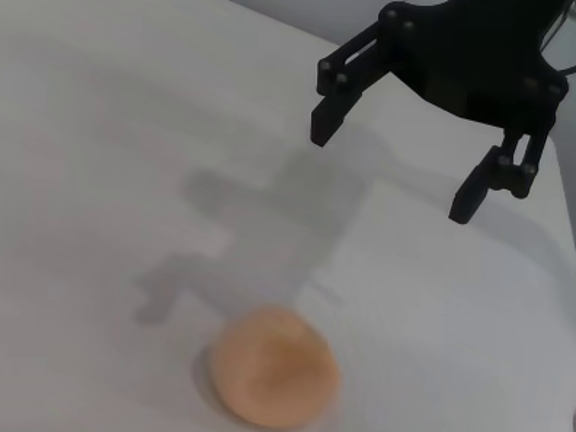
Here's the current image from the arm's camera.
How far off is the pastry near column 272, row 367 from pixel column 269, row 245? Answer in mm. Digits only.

119

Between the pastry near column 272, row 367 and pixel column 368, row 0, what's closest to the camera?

pastry near column 272, row 367

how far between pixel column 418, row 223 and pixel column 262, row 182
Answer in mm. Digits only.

122

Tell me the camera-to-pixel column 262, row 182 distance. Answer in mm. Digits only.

623

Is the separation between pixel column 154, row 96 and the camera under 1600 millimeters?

yes

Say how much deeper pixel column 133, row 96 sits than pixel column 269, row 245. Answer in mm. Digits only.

87

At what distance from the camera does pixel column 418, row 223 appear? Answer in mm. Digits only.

661

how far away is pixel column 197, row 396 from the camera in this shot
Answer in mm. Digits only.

437

